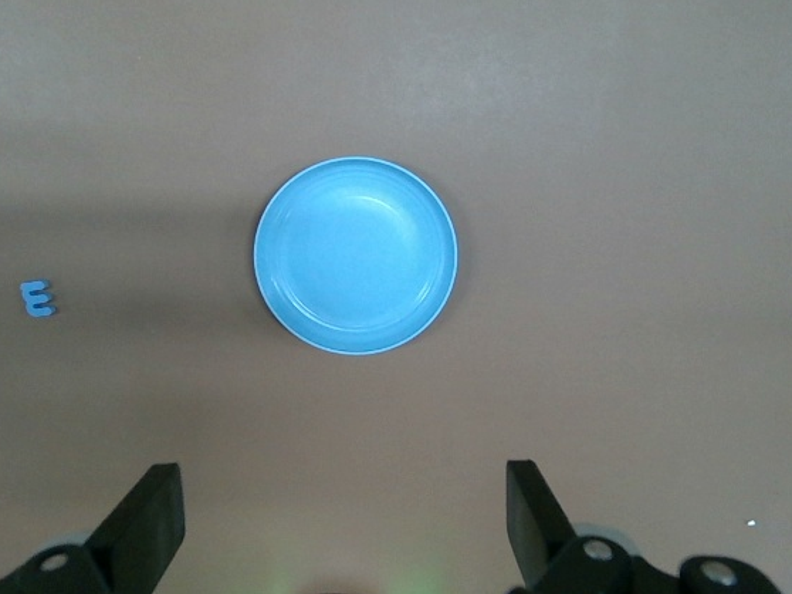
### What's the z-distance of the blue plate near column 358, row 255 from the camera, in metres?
0.551 m

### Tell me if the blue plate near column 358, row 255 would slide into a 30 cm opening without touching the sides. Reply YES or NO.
YES

